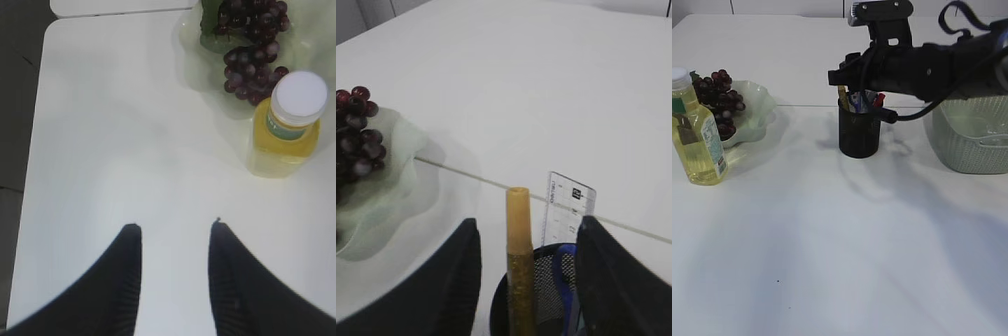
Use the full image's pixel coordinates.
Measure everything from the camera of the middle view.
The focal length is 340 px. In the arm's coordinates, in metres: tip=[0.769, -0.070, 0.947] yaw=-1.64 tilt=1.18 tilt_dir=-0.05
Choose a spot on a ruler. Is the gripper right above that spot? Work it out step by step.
Ruler: pixel (566, 207)
Spot straight below the gripper: (531, 306)
Offset right in the image ≈ 0.021 m
Offset up in the image ≈ 0.044 m
Image right, in the arm's axes = (cos(yaw), sin(yaw)) = (cos(-1.64), sin(-1.64)) = (-0.069, -0.998)
Image up, in the arm's axes = (-sin(yaw), cos(yaw)) = (0.998, -0.069)
Move = offset right × image right + offset up × image up = 0.021 × (-0.069, -0.998) + 0.044 × (0.998, -0.069) = (0.042, -0.024) m
Goal = tip + move = (0.769, -0.070) + (0.042, -0.024) = (0.811, -0.094) m
Distance to move = √(0.042² + (-0.024)²) = 0.048 m
Lined up (within 0.02 m)? 0.048 ≥ 0.02, so no
